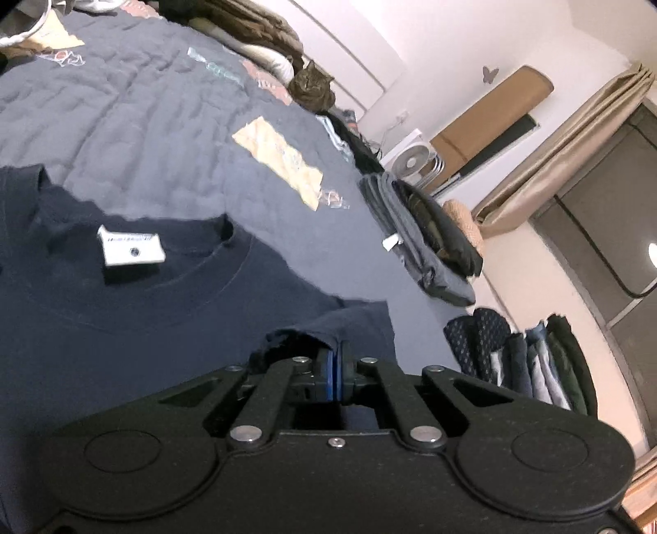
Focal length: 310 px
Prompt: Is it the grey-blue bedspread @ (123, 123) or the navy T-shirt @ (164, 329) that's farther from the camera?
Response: The grey-blue bedspread, I'd say.

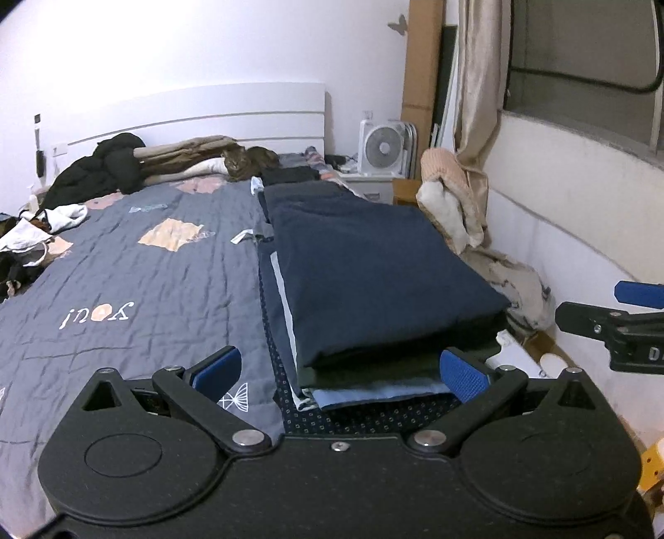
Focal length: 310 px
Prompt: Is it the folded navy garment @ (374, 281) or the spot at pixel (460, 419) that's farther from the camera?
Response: The folded navy garment @ (374, 281), I'd say.

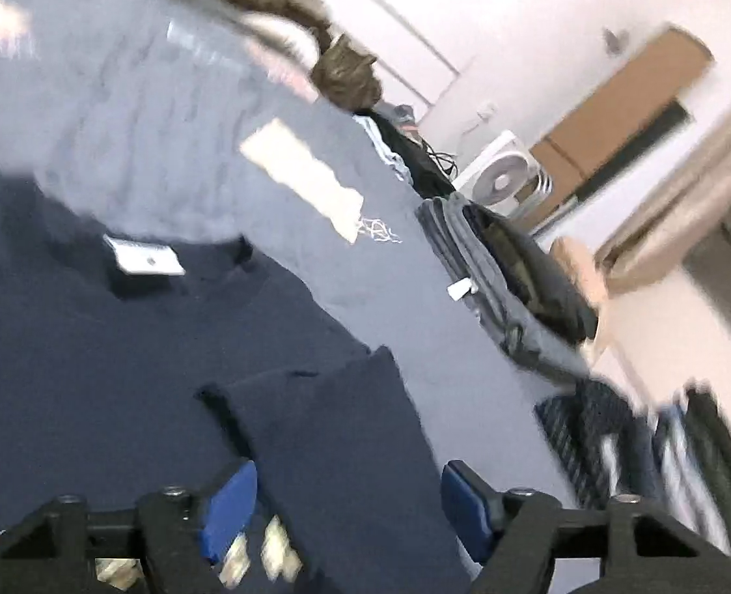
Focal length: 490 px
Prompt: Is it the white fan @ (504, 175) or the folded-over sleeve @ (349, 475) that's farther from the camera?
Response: The white fan, I'd say.

